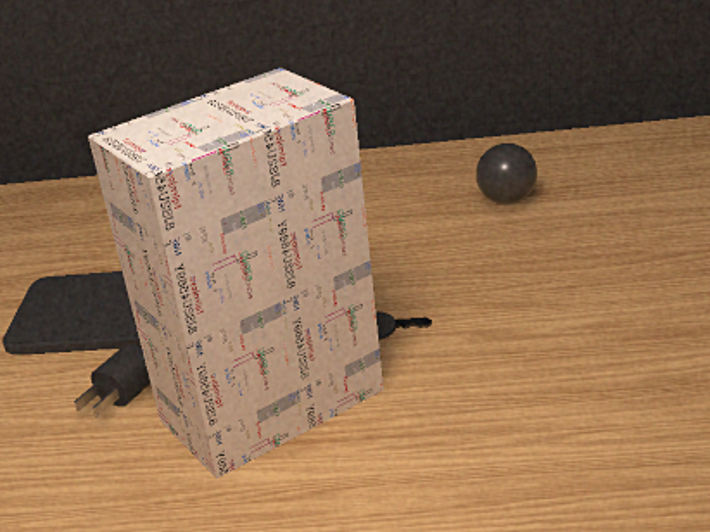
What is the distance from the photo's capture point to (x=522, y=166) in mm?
686

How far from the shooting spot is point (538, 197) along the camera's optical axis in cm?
71.4

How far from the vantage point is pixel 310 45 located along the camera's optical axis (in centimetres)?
81.1

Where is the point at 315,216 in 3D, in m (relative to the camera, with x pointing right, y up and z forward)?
(-0.018, 0.022, 0.480)

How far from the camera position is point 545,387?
0.541 m

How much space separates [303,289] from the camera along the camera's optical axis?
0.492 meters

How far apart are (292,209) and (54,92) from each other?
42.6cm

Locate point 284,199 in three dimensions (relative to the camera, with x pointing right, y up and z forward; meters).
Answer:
(-0.031, 0.029, 0.466)

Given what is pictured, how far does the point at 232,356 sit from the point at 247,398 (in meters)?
0.026

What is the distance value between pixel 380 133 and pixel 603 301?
0.300m

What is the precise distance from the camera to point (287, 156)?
0.458 meters

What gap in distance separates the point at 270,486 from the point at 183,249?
0.415 ft

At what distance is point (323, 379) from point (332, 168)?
4.28 inches

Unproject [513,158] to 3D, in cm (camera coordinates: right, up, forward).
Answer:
(10.1, 6.8, 68.6)

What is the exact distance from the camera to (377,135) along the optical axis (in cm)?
84.9

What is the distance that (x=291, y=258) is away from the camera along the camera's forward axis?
1.576ft

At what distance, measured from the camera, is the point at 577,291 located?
0.614m
